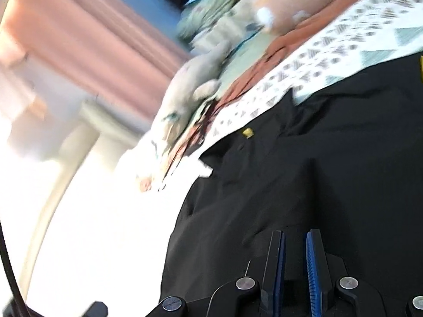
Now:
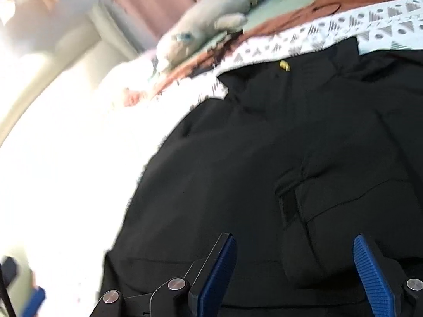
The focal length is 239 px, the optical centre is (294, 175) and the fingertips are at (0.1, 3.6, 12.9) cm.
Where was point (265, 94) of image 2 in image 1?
[235, 166]
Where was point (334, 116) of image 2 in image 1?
[280, 176]
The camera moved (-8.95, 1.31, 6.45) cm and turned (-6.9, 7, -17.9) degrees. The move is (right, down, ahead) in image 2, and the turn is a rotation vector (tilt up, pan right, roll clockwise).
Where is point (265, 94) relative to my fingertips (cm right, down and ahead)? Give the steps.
Same point in image 1: (235, 166)
Lens distortion: small
Without the rotation = (235, 166) rotated by (6.9, -7, 17.9) degrees = (213, 113)
Shift in x = 213 - 265 = -52 px
Pixels from centre = 213 - 294 = -81 px
Depth = (focal length · move right - pixels from centre · move ahead) / shift = (239 · (-8.95) - (-81) · 6.45) / (-52) = (-2139.05 - (-522.45)) / (-52) = -1616.6 / (-52) = 31.1 cm
Right of the camera ≈ -3.9 cm
Down from the camera ≈ -11.1 cm
From the fingertips = (right, down, depth) - fingertips = (-3.9, -11.1, 31.1) - (0.1, 3.6, 12.9) = (-4.0, -14.7, 18.2) cm
Between the fingers? no
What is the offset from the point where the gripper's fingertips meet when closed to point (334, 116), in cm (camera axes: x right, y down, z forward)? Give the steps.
Same point in image 1: (280, 176)
Lens distortion: small
Without the rotation = (280, 176) rotated by (6.9, -7, 17.9) degrees = (255, 138)
Shift in x = 255 - 334 = -79 px
Pixels from centre = 255 - 294 = -39 px
Depth = (focal length · move right - pixels from centre · move ahead) / shift = (239 · (-8.95) - (-39) · 6.45) / (-79) = (-2139.05 - (-251.55)) / (-79) = -1887.5 / (-79) = 23.9 cm
Right of the camera ≈ 4.2 cm
Down from the camera ≈ -6.1 cm
From the fingertips = (right, down, depth) - fingertips = (4.2, -6.1, 23.9) - (0.1, 3.6, 12.9) = (4.1, -9.7, 11.0) cm
Between the fingers? no
